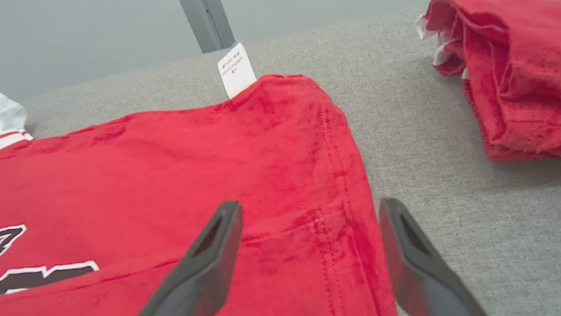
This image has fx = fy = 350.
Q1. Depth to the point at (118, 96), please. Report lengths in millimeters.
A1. It's about 360 millimeters away.

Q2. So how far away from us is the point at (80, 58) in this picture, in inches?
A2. About 29.4 inches from the camera.

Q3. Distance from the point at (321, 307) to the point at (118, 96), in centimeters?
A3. Roughly 31.0 centimeters.

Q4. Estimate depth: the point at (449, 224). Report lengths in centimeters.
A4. Its depth is about 16.0 centimeters.

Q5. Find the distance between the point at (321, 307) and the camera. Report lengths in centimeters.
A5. The point at (321, 307) sits about 13.9 centimeters away.

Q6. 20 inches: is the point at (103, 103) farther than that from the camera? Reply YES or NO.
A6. NO

